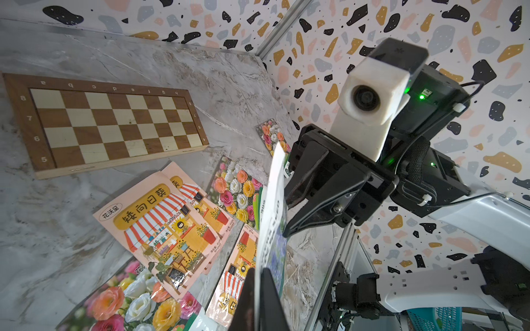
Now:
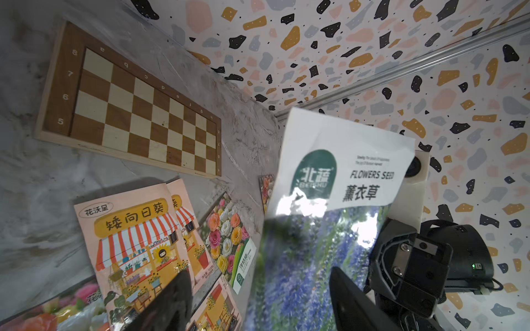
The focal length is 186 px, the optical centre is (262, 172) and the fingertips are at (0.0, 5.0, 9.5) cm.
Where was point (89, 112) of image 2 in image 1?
[61, 142]
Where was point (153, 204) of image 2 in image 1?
[155, 191]
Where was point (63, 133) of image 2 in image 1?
[51, 167]
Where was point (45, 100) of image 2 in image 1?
[25, 148]
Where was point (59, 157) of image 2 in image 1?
[65, 185]
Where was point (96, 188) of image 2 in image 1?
[104, 197]
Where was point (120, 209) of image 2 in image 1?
[129, 205]
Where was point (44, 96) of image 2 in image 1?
[21, 145]
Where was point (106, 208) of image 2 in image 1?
[117, 208]
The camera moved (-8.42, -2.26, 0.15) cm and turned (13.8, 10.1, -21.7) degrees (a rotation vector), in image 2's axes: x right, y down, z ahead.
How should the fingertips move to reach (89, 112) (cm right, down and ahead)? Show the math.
Match in image 1: (61, 142)
Lens distortion: small
With the camera's turn undone = (61, 142) rotated by (-13.8, -10.1, 21.7) degrees = (15, 94)
Parallax in x = 15 - 89 = -74 px
Pixels from centre = 15 - 262 = -247 px
Depth = (focal length · move right - pixels from centre · move ahead) / parallax = (186 · (-8.42) - (-247) · 0.15) / (-74) = (-1566.12 - (-37.05)) / (-74) = -1529.07 / (-74) = 20.7 cm
Right of the camera ≈ -19.3 cm
Down from the camera ≈ -6.3 cm
Offset = (right, down, depth) - fingertips = (-19.3, -6.3, 20.7) - (0.0, 5.0, 9.5) = (-19.3, -11.3, 11.2) cm
Between the fingers? no
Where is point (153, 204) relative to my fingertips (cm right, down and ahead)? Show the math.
Match in image 1: (155, 191)
Lens distortion: small
With the camera's turn undone = (155, 191) rotated by (-13.8, -10.1, 21.7) degrees = (94, 187)
Parallax in x = 94 - 153 = -59 px
Pixels from centre = 94 - 262 = -168 px
Depth = (focal length · move right - pixels from centre · move ahead) / parallax = (186 · (-8.42) - (-168) · 0.15) / (-59) = (-1566.12 - (-25.2)) / (-59) = -1540.92 / (-59) = 26.1 cm
Right of the camera ≈ -15.2 cm
Down from the camera ≈ 4.3 cm
Offset = (right, down, depth) - fingertips = (-15.2, 4.3, 26.1) - (0.0, 5.0, 9.5) = (-15.2, -0.7, 16.6) cm
Between the fingers? no
